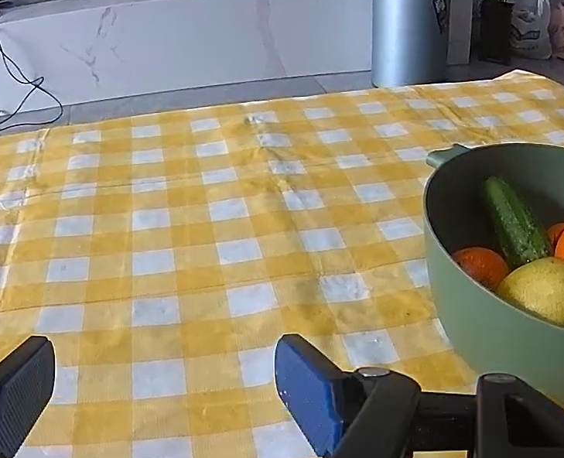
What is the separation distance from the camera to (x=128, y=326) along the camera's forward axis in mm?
350

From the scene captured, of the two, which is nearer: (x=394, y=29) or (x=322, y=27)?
(x=394, y=29)

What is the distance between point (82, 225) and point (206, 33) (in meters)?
1.413

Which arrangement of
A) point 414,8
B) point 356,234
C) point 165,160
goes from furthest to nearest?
point 414,8 → point 165,160 → point 356,234

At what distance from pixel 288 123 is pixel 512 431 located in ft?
1.727

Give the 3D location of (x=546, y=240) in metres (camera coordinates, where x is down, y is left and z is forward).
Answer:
(0.008, -0.169, 0.338)

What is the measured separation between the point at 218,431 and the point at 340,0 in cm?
171.9

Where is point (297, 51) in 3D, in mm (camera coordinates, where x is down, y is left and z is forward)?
(-573, -63, 1822)

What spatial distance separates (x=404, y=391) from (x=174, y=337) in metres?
0.261

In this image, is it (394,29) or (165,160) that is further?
(394,29)

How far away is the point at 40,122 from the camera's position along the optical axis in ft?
5.290

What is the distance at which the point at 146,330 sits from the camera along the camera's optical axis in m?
0.347

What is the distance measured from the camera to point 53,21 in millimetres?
1559

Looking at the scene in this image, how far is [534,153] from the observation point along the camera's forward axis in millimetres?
384

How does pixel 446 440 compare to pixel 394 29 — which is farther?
pixel 394 29

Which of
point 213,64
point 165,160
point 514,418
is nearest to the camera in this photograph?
point 514,418

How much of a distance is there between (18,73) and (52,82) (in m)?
0.111

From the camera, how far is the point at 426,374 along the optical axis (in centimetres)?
32.1

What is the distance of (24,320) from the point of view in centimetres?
35.0

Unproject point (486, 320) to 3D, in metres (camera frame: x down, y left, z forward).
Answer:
(0.044, -0.101, 0.268)

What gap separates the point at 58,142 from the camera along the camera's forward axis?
0.568 meters

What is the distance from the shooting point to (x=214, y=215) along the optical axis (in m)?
0.457
